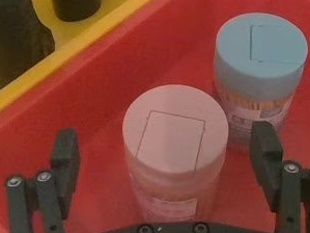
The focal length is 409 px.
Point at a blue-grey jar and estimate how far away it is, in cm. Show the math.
Pixel: (258, 66)
Edge pixels: (214, 77), (300, 77)
Span in the image = 300 − 214 = 86 px
Actual span ≈ 4.6 cm
Distance = focal length × actual span ÷ span in the image = 409 × 4.6 ÷ 86 = 21.9 cm
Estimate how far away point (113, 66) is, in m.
0.260
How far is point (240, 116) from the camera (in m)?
0.237
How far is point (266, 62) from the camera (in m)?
0.212
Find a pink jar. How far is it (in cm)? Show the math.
Pixel: (171, 145)
Edge pixels: (124, 153), (225, 153)
Span in the image = 225 − 124 = 101 px
Actual span ≈ 4.5 cm
Distance = focal length × actual span ÷ span in the image = 409 × 4.5 ÷ 101 = 18.2 cm
